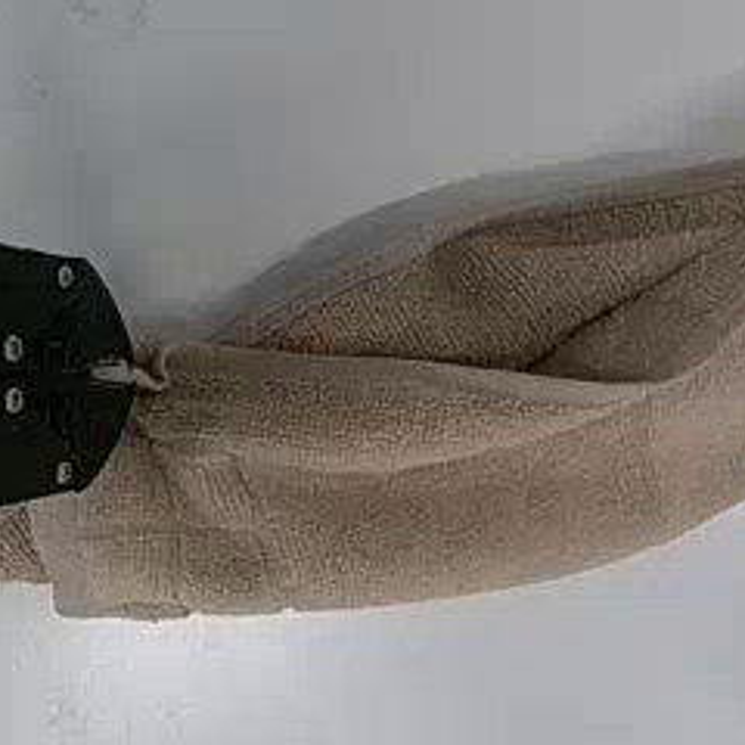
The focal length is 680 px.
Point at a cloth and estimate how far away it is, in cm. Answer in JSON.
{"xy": [550, 377], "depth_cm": 21.7}
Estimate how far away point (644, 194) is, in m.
0.223
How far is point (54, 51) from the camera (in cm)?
18.9
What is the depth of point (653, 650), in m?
0.318
